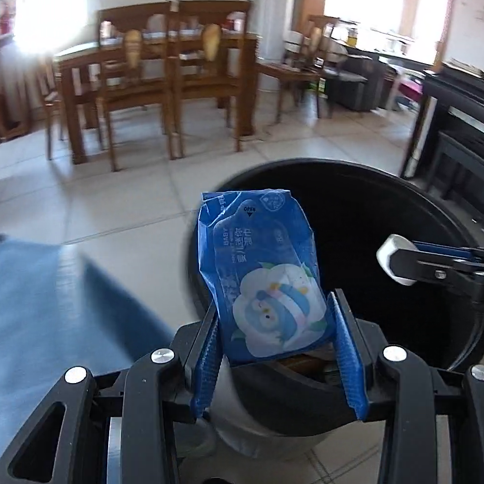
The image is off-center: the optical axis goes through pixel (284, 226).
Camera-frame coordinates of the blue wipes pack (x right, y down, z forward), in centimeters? (-0.8, 0.8, 11.6)
